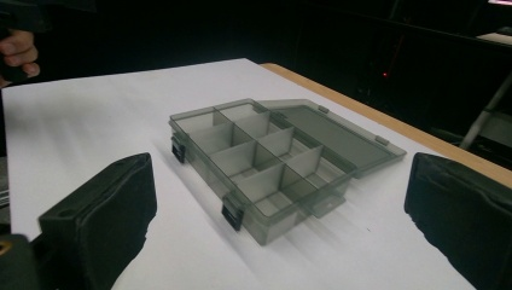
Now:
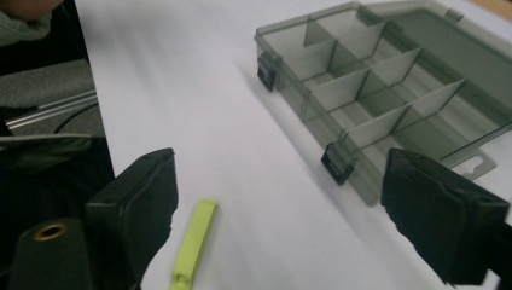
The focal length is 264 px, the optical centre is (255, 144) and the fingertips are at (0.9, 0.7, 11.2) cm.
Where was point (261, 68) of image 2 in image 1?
[174, 145]
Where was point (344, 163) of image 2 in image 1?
[235, 208]
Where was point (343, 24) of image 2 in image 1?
[243, 114]
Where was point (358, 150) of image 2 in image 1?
[245, 198]
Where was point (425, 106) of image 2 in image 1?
[302, 166]
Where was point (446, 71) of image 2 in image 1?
[313, 142]
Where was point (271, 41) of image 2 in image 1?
[181, 124]
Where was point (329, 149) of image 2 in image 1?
[224, 200]
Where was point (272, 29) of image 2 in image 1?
[183, 116]
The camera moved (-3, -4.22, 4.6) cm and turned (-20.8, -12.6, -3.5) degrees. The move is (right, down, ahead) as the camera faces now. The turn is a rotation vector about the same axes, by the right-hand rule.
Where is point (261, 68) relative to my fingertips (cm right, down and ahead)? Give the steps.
Match in image 1: (174, 145)
Lens distortion: small
With the camera's turn undone = (174, 145) rotated by (20.8, 12.6, 3.5) degrees = (235, 43)
Disparity in x = 235 − 261 = -26 px
Pixels from centre = 235 − 255 = -20 px
Depth = (focal length × move right − pixels from centre × move ahead) / disparity = (264 × (-3) − (-20) × 4.6) / (-26) = (-792 − (-92)) / (-26) = -700 / (-26) = 26.9 cm
Right of the camera = (x − centre x) × depth / focal length = (261 − 255) × 26.9 / 264 = 0.6 cm
Down from the camera = (y − centre y) × depth / focal length = (68 − 144) × 26.9 / 264 = -7.7 cm
Offset = (right, down, depth) − fingertips = (0.6, -7.7, 26.9) − (0.9, 0.7, 11.2) = (-0.3, -8.4, 15.7) cm
Would the fingertips close on that exact spot? no
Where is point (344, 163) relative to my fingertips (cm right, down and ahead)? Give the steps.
Match in image 1: (235, 208)
Lens distortion: small
With the camera's turn undone = (235, 208) rotated by (20.8, 12.6, 3.5) degrees = (293, 111)
Disparity in y = 111 − 163 = -52 px
Pixels from centre = 111 − 144 = -33 px
Depth = (focal length × move down − pixels from centre × move ahead) / disparity = (264 × (-4.22) − (-33) × 4.6) / (-52) = (-1114.08 − (-151.8)) / (-52) = -962.28 / (-52) = 18.5 cm
Right of the camera = (x − centre x) × depth / focal length = (344 − 255) × 18.5 / 264 = 6.2 cm
Down from the camera = (y − centre y) × depth / focal length = (163 − 144) × 18.5 / 264 = 1.3 cm
Offset = (right, down, depth) − fingertips = (6.2, 1.3, 18.5) − (0.9, 0.7, 11.2) = (5.3, 0.6, 7.3) cm
Would the fingertips close on that exact spot? no
